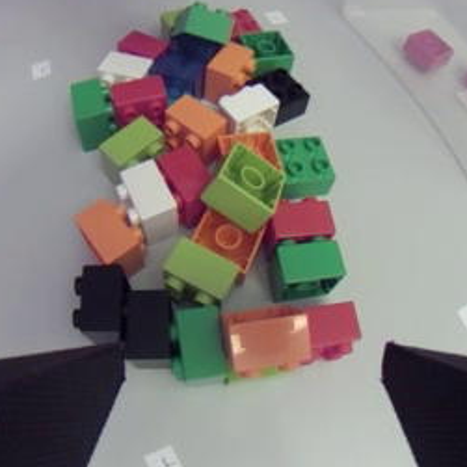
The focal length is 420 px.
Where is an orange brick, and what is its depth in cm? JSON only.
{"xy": [112, 237], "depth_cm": 19.3}
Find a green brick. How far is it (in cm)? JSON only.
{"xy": [240, 194], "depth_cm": 19.1}
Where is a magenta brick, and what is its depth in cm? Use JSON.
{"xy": [426, 51], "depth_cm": 26.8}
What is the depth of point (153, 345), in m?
0.18
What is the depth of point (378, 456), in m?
0.20
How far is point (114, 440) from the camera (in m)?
0.18
